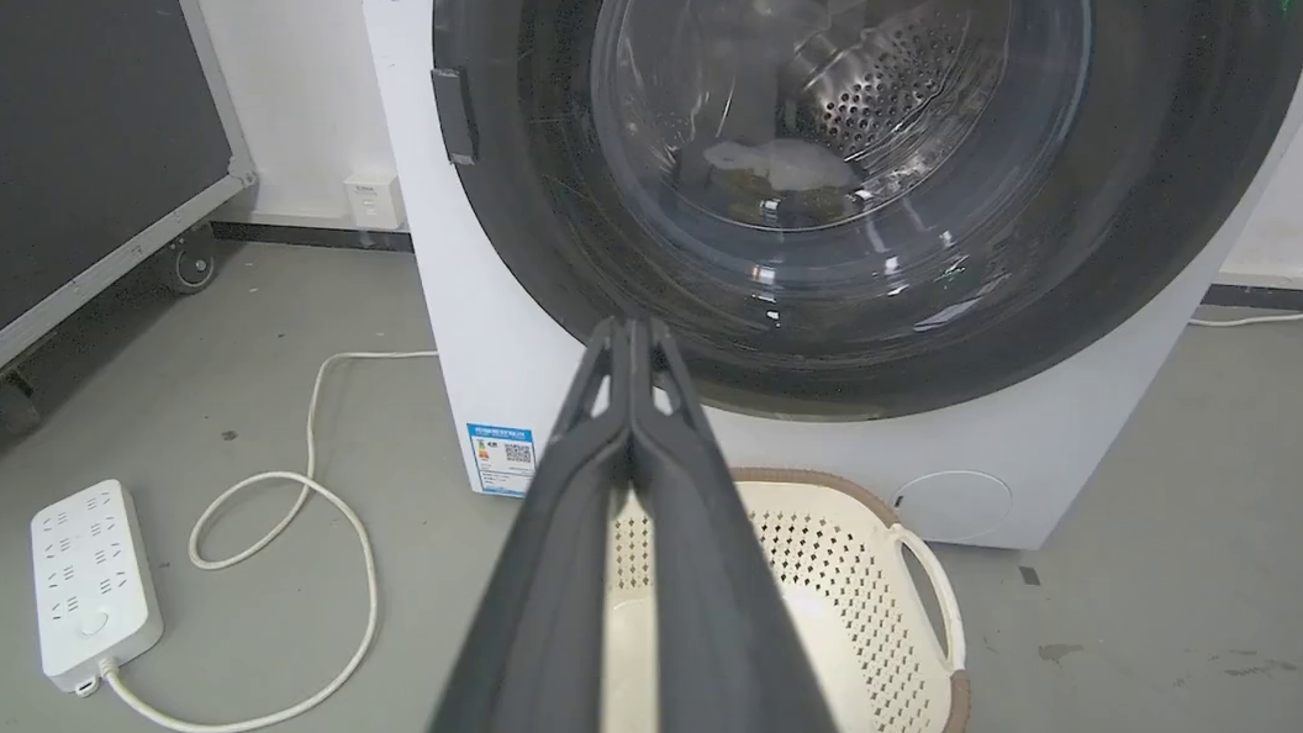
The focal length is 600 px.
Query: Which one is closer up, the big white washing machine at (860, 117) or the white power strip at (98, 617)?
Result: It's the big white washing machine.
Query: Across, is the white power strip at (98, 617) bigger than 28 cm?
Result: No.
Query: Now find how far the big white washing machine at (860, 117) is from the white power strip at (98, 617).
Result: Roughly 82.2 cm.
